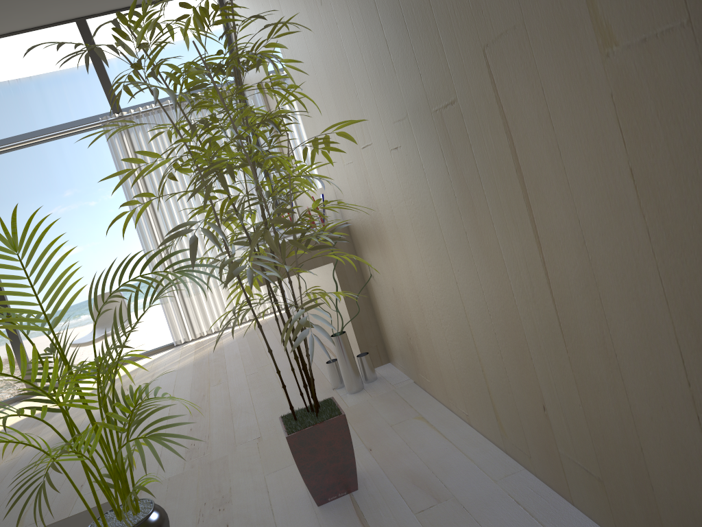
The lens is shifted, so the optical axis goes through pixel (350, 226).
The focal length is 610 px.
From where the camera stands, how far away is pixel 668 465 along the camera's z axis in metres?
1.14

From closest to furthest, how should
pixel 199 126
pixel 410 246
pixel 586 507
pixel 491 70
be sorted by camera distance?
pixel 491 70 < pixel 586 507 < pixel 199 126 < pixel 410 246

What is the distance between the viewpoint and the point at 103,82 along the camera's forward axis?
507 cm

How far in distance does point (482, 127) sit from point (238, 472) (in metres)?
1.72

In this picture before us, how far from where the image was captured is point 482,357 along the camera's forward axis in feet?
6.21

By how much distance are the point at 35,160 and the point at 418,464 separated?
14782 mm

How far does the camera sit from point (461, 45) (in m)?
1.41

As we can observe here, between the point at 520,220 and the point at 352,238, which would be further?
the point at 352,238

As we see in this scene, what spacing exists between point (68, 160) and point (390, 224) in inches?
559

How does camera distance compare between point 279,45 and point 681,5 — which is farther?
point 279,45

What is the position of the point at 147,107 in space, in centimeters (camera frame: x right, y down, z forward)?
(-177, -104, 526)

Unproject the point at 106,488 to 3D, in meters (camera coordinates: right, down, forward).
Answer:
(-0.73, 0.78, 1.81)

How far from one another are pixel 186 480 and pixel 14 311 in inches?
46.1

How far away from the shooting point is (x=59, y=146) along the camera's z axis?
14627mm

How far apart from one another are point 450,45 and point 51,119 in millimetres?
15240

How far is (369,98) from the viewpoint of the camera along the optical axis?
217 cm

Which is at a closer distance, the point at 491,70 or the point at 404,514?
the point at 491,70

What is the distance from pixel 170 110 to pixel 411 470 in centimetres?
416

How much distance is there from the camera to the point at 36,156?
14437 mm

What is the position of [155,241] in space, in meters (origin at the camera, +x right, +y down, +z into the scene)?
(-1.70, 0.13, 5.28)

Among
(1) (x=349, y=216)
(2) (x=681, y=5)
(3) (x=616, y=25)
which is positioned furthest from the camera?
(1) (x=349, y=216)

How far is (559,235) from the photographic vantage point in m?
1.26

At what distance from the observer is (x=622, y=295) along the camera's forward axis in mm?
1119
